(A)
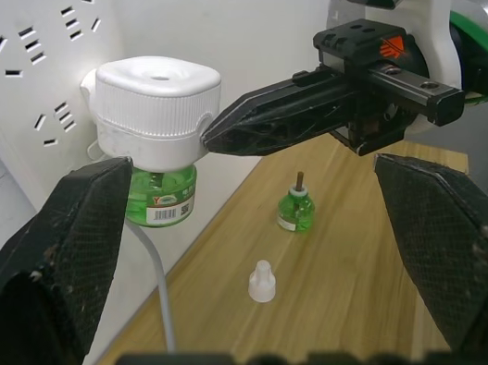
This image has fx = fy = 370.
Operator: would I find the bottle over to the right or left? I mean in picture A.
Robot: Left
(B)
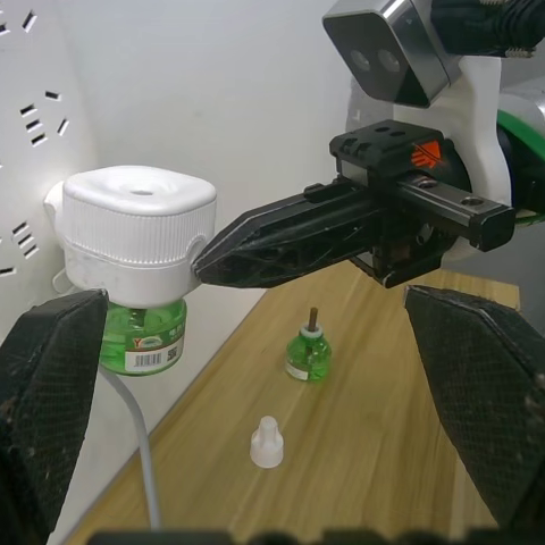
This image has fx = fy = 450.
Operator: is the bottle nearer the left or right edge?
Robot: Left
